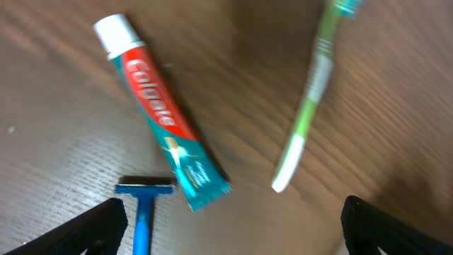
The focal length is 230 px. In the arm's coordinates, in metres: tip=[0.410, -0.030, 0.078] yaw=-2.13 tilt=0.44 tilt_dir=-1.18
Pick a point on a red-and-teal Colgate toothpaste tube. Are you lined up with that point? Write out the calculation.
Red-and-teal Colgate toothpaste tube: at (205, 185)
Going straight down, the gripper lands at: (199, 162)
Offset right in the picture ≈ 0.004 m
Offset up in the picture ≈ -0.018 m
Picture right, in the arm's axes = (cos(yaw), sin(yaw)) = (cos(-2.13), sin(-2.13)) = (-0.531, -0.848)
Picture up, in the arm's axes = (-sin(yaw), cos(yaw)) = (0.848, -0.531)
Move = offset right × picture right + offset up × picture up = 0.004 × (-0.531, -0.848) + (-0.018) × (0.848, -0.531) = (-0.017, 0.006) m
New position = tip + move = (0.410, -0.030) + (-0.017, 0.006) = (0.393, -0.024) m
Length of the move = √((-0.017)² + 0.006²) = 0.018 m
Lined up (within 0.02 m)? 0.018 < 0.02, so yes
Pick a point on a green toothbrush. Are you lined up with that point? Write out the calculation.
Green toothbrush: at (333, 15)
Going straight down, the gripper lands at: (199, 162)
Offset right in the picture ≈ 0.116 m
Offset up in the picture ≈ 0.121 m
Picture right, in the arm's axes = (cos(yaw), sin(yaw)) = (cos(-2.13), sin(-2.13)) = (-0.531, -0.848)
Picture up, in the arm's axes = (-sin(yaw), cos(yaw)) = (0.848, -0.531)
Move = offset right × picture right + offset up × picture up = 0.116 × (-0.531, -0.848) + 0.121 × (0.848, -0.531) = (0.041, -0.163) m
New position = tip + move = (0.410, -0.030) + (0.041, -0.163) = (0.451, -0.193) m
Length of the move = √(0.041² + (-0.163)²) = 0.168 m
Lined up (within 0.02 m)? 0.168 ≥ 0.02, so no
